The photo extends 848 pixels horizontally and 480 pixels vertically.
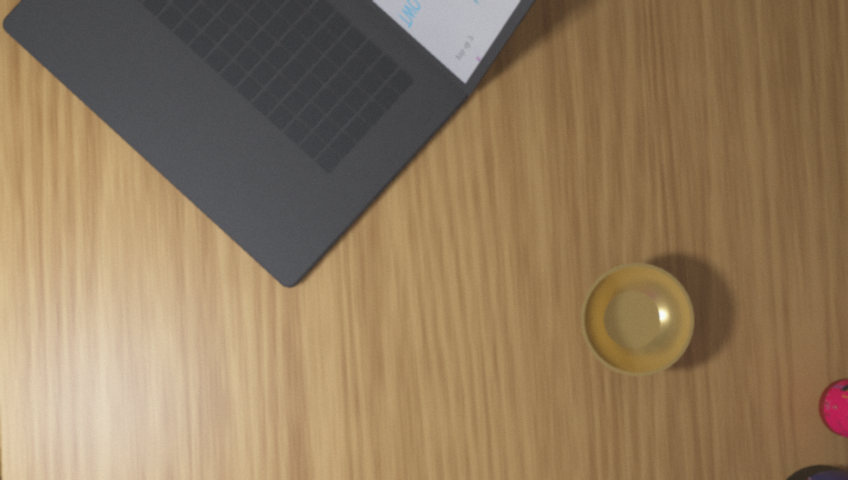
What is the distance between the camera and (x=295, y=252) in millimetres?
1063

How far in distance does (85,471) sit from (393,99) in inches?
16.66

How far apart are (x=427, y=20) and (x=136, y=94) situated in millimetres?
266

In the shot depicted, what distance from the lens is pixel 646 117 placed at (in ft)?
3.55

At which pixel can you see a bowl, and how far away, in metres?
[637,319], 1.065 metres

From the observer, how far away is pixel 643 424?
3.487ft

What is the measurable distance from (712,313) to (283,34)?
17.78 inches

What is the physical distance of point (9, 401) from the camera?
3.503 ft

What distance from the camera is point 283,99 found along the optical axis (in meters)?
1.07

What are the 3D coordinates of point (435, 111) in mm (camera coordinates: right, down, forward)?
(10, -113, 1070)

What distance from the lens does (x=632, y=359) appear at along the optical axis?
1.05 m

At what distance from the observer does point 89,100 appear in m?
1.07

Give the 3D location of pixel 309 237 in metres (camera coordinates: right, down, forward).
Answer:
(-0.100, -0.002, 1.064)

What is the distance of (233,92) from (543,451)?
417mm

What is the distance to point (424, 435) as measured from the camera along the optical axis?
41.87 inches
